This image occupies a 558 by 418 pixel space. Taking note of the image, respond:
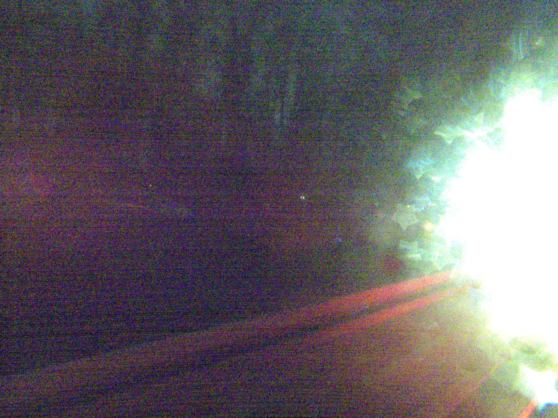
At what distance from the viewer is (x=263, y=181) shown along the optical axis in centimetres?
547

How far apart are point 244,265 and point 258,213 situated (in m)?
22.9

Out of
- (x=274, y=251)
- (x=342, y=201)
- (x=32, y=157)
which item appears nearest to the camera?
(x=32, y=157)

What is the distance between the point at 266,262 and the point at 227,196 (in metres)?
16.8

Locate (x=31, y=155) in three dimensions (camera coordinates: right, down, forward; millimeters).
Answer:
(-2745, -570, 3959)

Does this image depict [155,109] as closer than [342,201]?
Yes

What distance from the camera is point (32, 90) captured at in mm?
4273

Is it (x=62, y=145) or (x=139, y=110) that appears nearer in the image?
(x=62, y=145)

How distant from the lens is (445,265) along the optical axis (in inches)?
359

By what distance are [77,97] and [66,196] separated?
128 centimetres

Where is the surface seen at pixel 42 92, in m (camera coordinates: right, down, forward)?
(-2.41, -1.15, 3.62)

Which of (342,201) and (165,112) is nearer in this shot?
(165,112)

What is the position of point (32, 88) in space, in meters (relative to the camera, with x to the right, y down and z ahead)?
(-2.97, -1.39, 4.29)

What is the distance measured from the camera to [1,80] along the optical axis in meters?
4.05

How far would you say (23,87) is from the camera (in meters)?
4.29

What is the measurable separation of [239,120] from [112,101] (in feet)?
6.00

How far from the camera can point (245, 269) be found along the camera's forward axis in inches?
1032

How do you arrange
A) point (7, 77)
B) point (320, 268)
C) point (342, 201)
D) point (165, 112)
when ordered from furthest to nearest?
1. point (320, 268)
2. point (342, 201)
3. point (165, 112)
4. point (7, 77)

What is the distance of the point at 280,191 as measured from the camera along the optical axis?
6028 millimetres

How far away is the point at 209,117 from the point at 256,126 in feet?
4.91

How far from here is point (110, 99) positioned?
4.18 metres

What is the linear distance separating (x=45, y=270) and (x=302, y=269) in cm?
2109

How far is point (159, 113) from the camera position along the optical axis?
16.7ft
